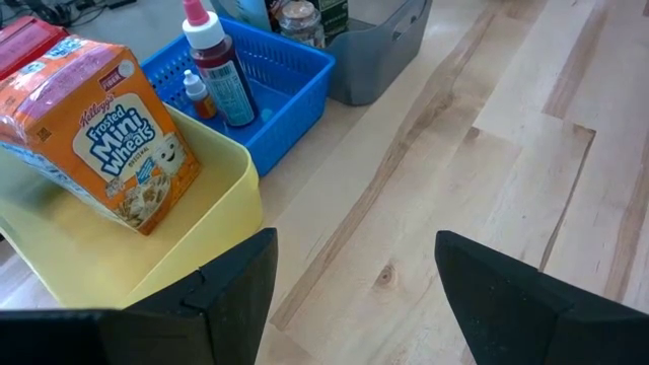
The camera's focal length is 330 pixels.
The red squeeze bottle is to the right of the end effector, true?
no

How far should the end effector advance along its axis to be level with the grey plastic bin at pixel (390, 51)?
about 8.2 inches

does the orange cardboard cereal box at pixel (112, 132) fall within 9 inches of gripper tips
yes

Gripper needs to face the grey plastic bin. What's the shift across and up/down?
right: 1.7 inches and up: 2.7 inches

